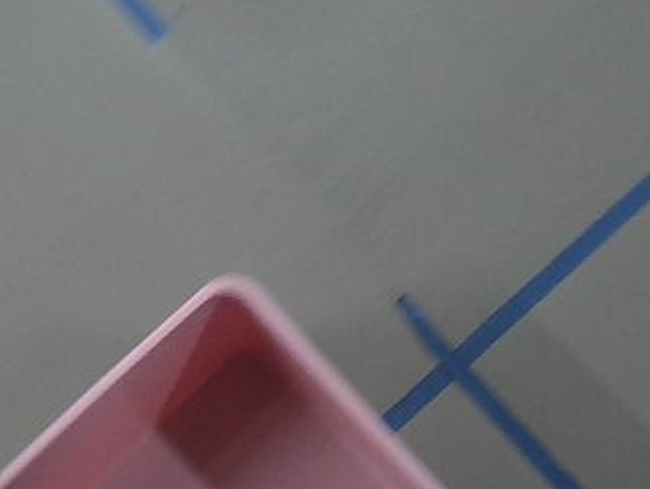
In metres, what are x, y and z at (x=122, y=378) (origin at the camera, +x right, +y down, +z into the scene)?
(-0.075, 0.050, 0.341)

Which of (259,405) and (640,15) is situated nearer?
(259,405)

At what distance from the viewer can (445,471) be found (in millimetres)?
413

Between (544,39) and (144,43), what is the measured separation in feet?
0.618

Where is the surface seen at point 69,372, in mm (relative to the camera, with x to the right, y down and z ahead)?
(-117, 59, 422)

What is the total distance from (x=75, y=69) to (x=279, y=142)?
0.104 meters

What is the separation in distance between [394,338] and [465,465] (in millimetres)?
64

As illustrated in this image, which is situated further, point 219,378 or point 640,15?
point 640,15

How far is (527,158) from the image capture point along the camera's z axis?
0.444m

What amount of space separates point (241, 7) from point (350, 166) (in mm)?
94

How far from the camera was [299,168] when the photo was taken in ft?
1.452

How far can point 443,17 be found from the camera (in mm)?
459

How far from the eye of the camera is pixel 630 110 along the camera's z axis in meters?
0.450

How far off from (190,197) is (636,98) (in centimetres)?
21.1

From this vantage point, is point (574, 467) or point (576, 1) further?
point (576, 1)

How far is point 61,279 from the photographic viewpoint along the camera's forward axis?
0.431m

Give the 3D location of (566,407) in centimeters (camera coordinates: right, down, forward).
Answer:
(10.7, 7.2, 42.1)

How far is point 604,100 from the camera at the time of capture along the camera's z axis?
1.479ft

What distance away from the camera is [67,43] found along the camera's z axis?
17.88 inches

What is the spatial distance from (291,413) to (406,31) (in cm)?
18.7

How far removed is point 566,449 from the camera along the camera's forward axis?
0.417m
